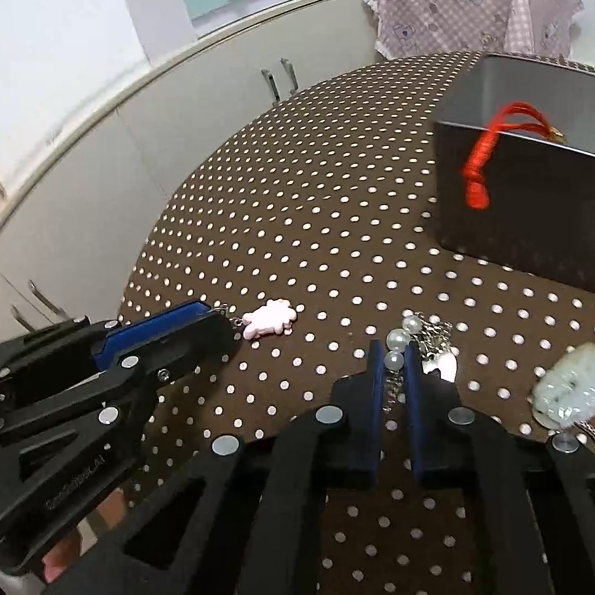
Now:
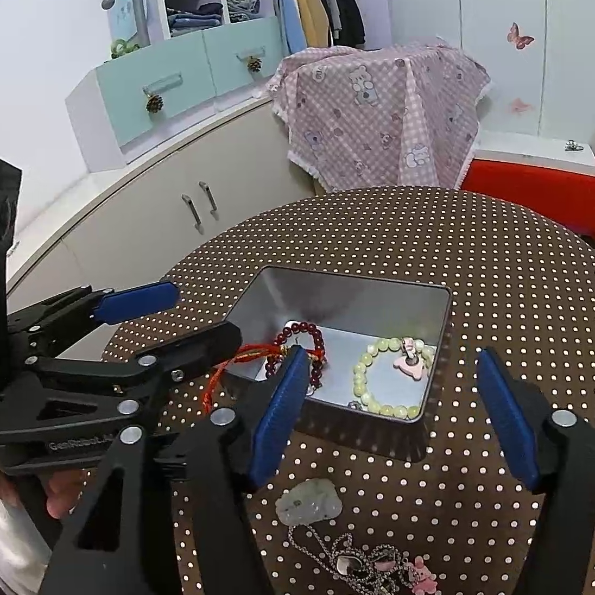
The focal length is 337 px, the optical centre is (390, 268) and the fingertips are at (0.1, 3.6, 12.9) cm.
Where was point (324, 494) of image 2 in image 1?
out of view
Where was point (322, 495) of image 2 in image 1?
out of view
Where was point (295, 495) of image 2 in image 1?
[566, 374]
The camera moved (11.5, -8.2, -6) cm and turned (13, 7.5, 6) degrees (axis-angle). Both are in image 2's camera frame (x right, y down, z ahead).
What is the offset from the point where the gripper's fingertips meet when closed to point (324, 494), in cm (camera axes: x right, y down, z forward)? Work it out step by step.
Match in image 1: out of view, so can't triangulate
Estimated depth ≈ 16.5 cm
Right of the camera ≈ -3.9 cm
Down from the camera ≈ 13.5 cm
Offset = (right, down, depth) - fingertips = (-3.9, 13.5, 16.5) - (0.1, 3.6, 12.9) = (-4.0, 9.9, 3.6) cm
Between the fingers? no
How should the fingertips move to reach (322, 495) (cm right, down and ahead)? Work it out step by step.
Match in image 1: out of view, so can't triangulate
Estimated depth ≈ 16.5 cm
Right of the camera ≈ -4.1 cm
Down from the camera ≈ 13.6 cm
Offset = (right, down, depth) - fingertips = (-4.1, 13.6, 16.5) - (0.1, 3.6, 12.9) = (-4.2, 10.0, 3.6) cm
Between the fingers? no
